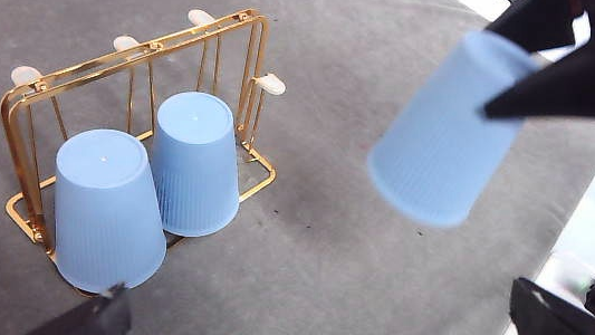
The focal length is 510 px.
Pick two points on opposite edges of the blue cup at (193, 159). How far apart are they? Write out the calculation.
Actual size ≈ 12.3 cm
Edge pixels: (189, 92), (199, 234)
Apparent size = √((199 - 189)² + (234 - 92)²) = 142 px
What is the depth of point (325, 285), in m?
0.500
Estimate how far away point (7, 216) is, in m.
0.458
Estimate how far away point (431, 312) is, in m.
0.513
